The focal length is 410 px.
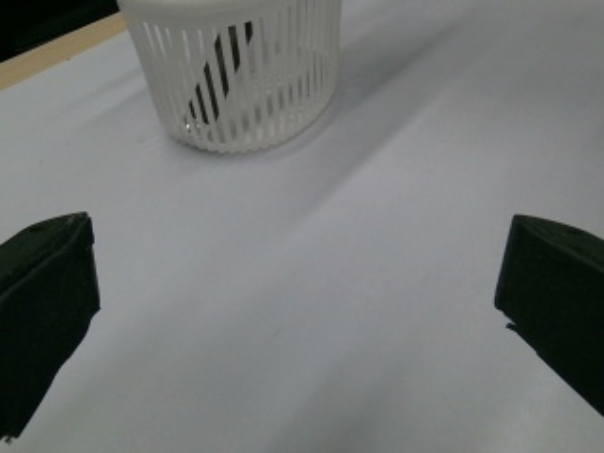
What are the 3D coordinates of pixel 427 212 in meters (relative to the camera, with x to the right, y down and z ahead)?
(0.063, -0.007, 0.214)

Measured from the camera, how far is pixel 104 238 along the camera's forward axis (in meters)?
0.201

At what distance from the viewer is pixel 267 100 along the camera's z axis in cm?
22.3

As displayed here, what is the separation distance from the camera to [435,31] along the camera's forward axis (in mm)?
344

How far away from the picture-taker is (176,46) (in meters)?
0.188

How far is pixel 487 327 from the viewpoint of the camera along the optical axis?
17.2cm

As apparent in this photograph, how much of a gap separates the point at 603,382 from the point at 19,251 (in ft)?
0.339

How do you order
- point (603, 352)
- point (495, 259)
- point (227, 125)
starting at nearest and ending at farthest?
point (603, 352), point (495, 259), point (227, 125)

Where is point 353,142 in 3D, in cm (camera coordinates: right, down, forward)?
(3.1, -5.1, 25.0)

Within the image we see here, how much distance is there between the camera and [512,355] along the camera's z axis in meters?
0.164

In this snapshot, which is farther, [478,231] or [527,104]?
[527,104]

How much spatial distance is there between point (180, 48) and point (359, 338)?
0.508 ft

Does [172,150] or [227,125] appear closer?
[227,125]

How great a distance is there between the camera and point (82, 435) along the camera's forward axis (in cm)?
14.1

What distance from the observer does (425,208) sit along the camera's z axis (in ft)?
0.705

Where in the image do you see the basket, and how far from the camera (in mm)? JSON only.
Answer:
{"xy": [236, 76], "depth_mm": 201}

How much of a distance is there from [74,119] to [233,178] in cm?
13.4

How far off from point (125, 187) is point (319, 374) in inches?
5.91
